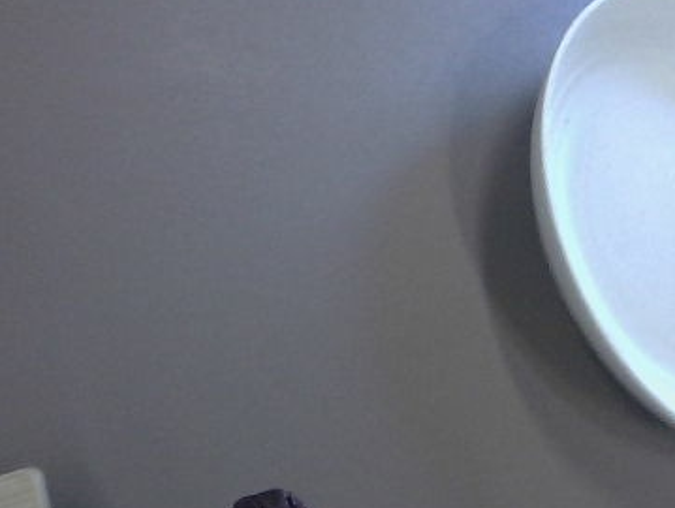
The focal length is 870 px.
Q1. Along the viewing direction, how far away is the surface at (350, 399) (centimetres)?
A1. About 27.9 centimetres

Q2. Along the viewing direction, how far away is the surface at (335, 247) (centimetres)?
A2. About 29.4 centimetres

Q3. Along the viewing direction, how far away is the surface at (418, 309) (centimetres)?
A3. About 30.1 centimetres

